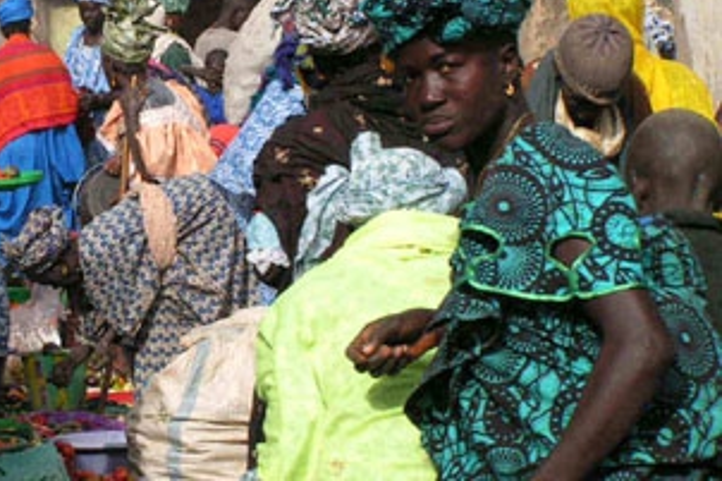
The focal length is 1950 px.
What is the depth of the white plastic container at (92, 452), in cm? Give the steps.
Opposite edges: (55, 443), (125, 437)
Physical size ~ 27.5 cm
Size in the image = sqrt((125 - 55)**2 + (443 - 437)**2) = 70 px
Distance = focal length * physical size / size in the image = 1950 * 27.5 / 70 = 766.1 cm
